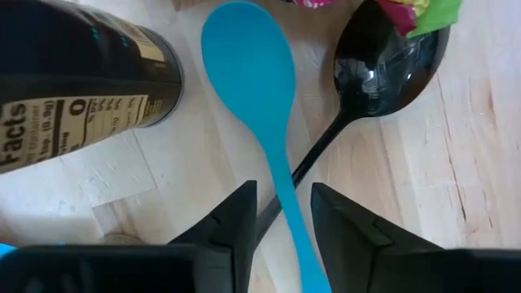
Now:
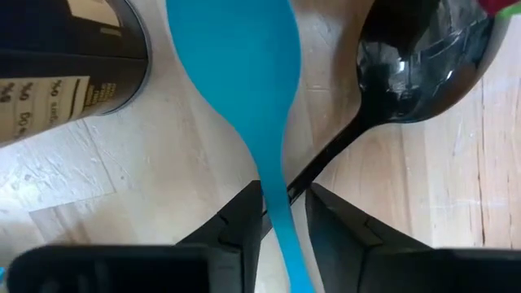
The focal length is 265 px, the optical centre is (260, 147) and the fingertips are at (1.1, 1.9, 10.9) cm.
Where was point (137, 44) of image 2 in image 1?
[175, 73]
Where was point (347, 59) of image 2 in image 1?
[328, 73]
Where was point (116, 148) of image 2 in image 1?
[157, 152]
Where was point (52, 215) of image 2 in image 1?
[108, 209]
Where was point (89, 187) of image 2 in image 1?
[136, 185]
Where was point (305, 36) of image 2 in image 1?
[297, 57]
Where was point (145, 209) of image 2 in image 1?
[179, 202]
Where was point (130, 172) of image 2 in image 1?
[168, 171]
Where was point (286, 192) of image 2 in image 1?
[291, 178]
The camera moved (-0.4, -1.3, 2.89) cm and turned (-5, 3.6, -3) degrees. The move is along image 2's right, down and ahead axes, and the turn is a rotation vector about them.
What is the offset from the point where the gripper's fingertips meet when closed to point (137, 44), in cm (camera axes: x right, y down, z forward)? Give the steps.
Match in image 1: (175, 73)
Lens distortion: small
Corrected for the turn = (175, 73) rotated by (5, -3.6, 3) degrees = (158, 40)
Shift in x = 158 - 137 = 21 px
Pixels from centre = 158 - 260 = -102 px
Depth = (focal length * move right - pixels from centre * move ahead) / shift = (265 * (-0.4) - (-102) * 2.89) / 21 = (-106 - (-294.78)) / 21 = 188.78 / 21 = 9.0 cm
Right of the camera = (x - centre x) * depth / focal length = (137 - 260) * 9.0 / 265 = -4.2 cm
Down from the camera = (y - centre y) * depth / focal length = (44 - 147) * 9.0 / 265 = -3.5 cm
Offset = (right, down, depth) - fingertips = (-4.2, -3.5, 9.0) - (1.1, 1.9, 10.9) = (-5.3, -5.4, -1.9) cm
Between the fingers? no
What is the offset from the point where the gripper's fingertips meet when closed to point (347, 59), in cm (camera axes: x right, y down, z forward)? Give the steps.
Match in image 1: (328, 73)
Lens distortion: small
Corrected for the turn = (328, 73) rotated by (5, -3.6, 3) degrees = (317, 52)
Shift in x = 317 - 347 = -30 px
Pixels from centre = 317 - 260 = 57 px
Depth = (focal length * move right - pixels from centre * move ahead) / shift = (265 * (-0.4) - 57 * 2.89) / (-30) = (-106 - 164.73) / (-30) = -270.73 / (-30) = 9.0 cm
Right of the camera = (x - centre x) * depth / focal length = (347 - 260) * 9.0 / 265 = 3.0 cm
Down from the camera = (y - centre y) * depth / focal length = (59 - 147) * 9.0 / 265 = -3.0 cm
Offset = (right, down, depth) - fingertips = (3.0, -3.0, 9.0) - (1.1, 1.9, 10.9) = (1.9, -4.9, -1.9) cm
Between the fingers? no
